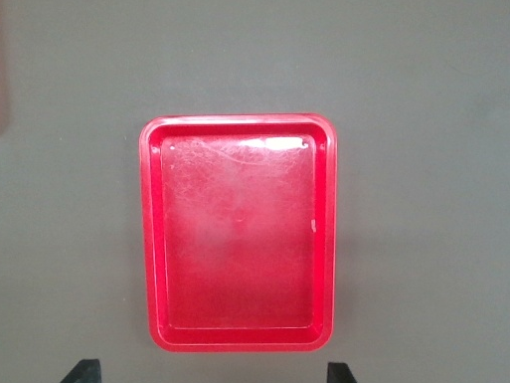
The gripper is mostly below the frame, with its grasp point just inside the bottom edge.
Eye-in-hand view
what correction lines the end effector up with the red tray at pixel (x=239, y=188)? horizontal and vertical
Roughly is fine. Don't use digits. One centimetre to the right and seven centimetres up.
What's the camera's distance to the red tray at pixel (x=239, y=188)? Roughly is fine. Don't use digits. Fifty-five centimetres.
